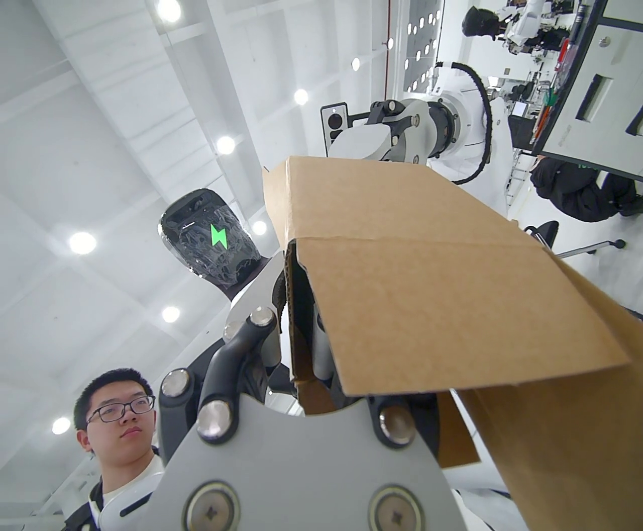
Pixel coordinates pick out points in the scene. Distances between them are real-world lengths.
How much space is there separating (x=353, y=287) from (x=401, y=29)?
728.8 centimetres

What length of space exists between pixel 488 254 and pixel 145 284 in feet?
14.676

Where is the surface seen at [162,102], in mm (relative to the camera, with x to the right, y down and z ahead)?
(-2018, -2177, 3216)

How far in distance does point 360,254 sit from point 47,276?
15.517 ft

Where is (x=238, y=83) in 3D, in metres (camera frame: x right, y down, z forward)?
(-1.038, -2.586, 3.437)

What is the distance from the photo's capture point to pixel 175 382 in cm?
7.6

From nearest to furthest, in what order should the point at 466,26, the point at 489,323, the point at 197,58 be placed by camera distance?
the point at 489,323, the point at 466,26, the point at 197,58

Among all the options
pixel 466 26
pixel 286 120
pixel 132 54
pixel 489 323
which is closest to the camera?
pixel 489 323

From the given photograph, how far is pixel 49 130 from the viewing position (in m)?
2.791

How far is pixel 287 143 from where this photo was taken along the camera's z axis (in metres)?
4.250

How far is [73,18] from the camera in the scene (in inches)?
97.98

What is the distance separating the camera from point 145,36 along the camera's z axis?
9.553ft

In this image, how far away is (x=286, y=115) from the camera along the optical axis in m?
4.054

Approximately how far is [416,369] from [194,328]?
16.088ft

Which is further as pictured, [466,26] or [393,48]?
[393,48]

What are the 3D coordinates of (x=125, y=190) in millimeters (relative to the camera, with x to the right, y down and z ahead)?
(-2616, -987, 3373)

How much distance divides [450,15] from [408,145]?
672.5 centimetres

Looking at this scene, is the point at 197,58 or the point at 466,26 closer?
the point at 466,26

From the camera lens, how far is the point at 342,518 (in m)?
0.045

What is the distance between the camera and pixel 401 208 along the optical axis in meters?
0.117

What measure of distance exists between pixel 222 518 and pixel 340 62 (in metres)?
5.761

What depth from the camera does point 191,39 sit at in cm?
313.8

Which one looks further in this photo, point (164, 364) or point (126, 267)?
point (164, 364)
